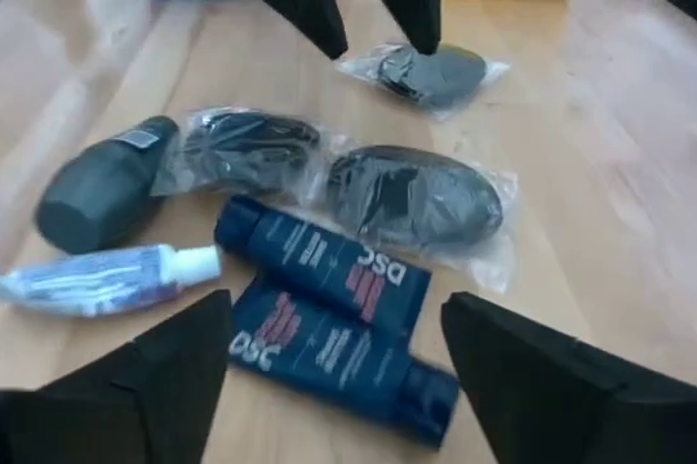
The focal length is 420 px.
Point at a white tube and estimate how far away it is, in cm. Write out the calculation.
Pixel: (100, 281)
Opposite edges: (98, 251), (107, 315)
Size in pixels = sqrt((107 - 98)^2 + (315 - 251)^2) = 65 px
Physical size ≈ 2.9 cm
Distance = focal length * physical size / size in pixels = 420 * 2.9 / 65 = 18.7 cm
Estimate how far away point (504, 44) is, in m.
0.389
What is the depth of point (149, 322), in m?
0.193
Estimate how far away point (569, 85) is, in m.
0.341
